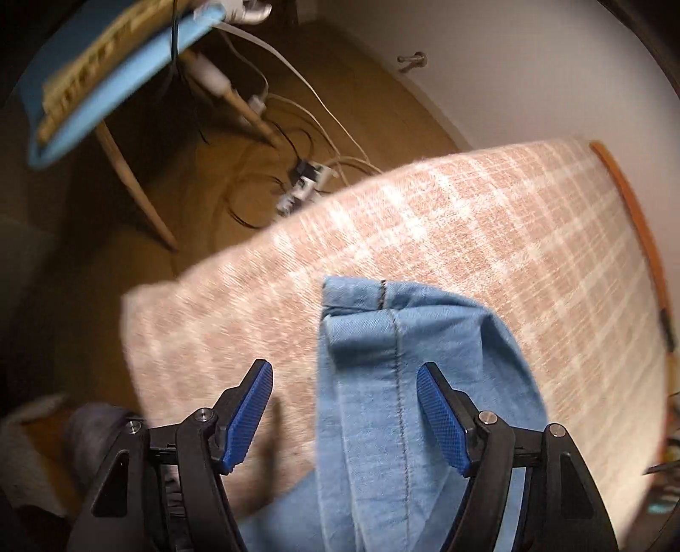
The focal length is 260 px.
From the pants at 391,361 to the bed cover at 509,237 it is 11.2 centimetres.
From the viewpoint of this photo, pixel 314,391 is 13.3 centimetres away.
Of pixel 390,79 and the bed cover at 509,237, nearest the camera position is the bed cover at 509,237.
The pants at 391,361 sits 11.2 centimetres from the camera.
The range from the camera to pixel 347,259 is 14.2 centimetres.
